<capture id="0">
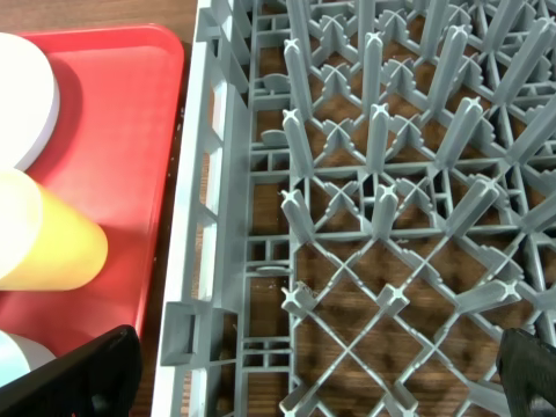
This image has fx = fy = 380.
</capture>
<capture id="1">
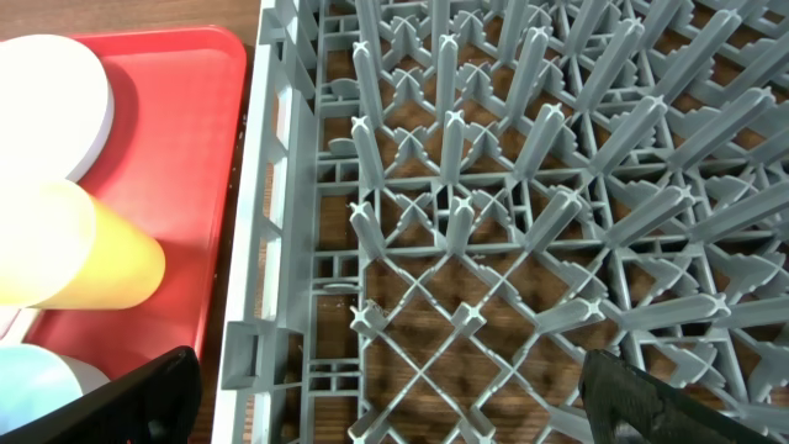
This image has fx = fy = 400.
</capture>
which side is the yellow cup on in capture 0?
Left
